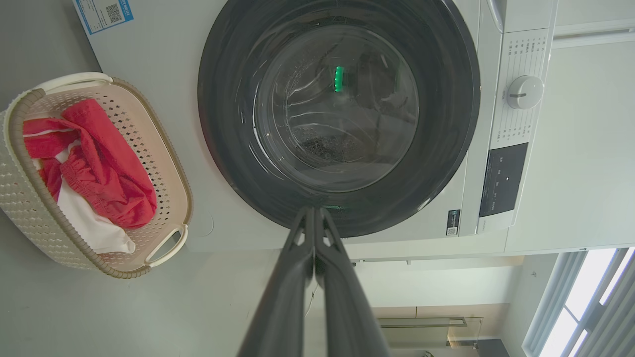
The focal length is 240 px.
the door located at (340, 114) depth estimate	46.4 centimetres
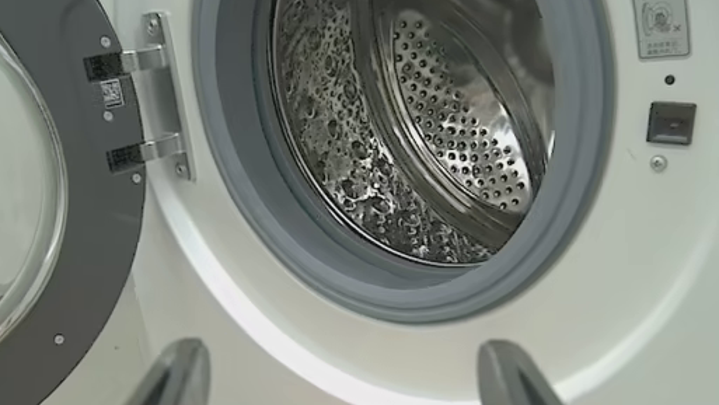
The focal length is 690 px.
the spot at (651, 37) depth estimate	36.4 centimetres
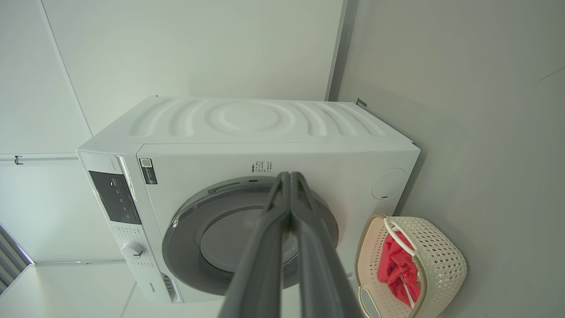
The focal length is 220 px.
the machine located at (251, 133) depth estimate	54.8 centimetres
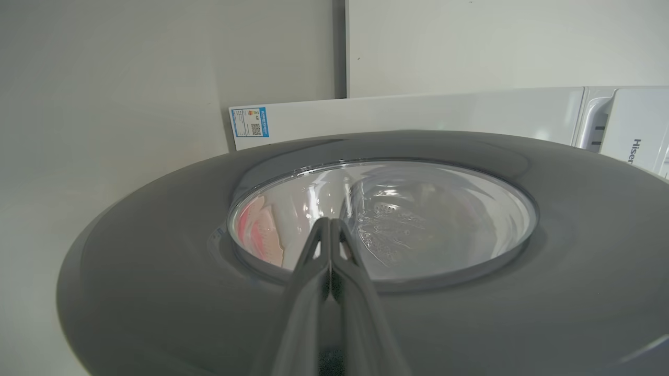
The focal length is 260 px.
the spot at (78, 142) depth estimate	37.5 centimetres
